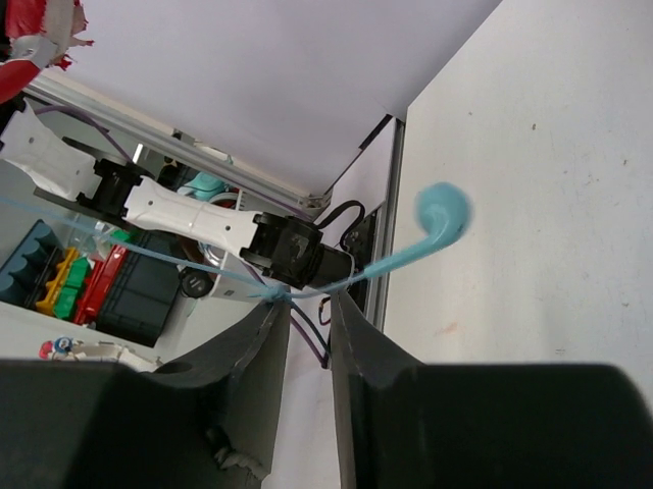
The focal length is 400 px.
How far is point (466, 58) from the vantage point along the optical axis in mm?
516

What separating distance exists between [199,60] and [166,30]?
6.3 cm

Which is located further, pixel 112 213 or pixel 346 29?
pixel 346 29

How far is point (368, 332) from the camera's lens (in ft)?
0.321

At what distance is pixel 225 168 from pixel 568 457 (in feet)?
2.908

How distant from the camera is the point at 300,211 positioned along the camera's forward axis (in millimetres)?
896

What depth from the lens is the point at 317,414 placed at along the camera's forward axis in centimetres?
50.3

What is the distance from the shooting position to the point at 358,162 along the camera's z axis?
2.510 feet

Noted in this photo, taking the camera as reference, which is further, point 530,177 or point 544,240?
point 530,177

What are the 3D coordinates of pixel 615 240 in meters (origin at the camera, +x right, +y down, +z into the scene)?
(0.173, -0.006, 0.236)

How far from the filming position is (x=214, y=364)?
0.247 ft

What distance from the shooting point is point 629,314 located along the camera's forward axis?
0.699ft

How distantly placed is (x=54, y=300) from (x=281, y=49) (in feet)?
6.942

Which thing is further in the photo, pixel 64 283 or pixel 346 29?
pixel 64 283

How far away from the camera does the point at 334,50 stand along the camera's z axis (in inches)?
24.03

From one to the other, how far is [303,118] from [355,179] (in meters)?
0.147

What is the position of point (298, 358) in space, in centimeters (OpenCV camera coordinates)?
(-4.6, 17.6, 65.1)
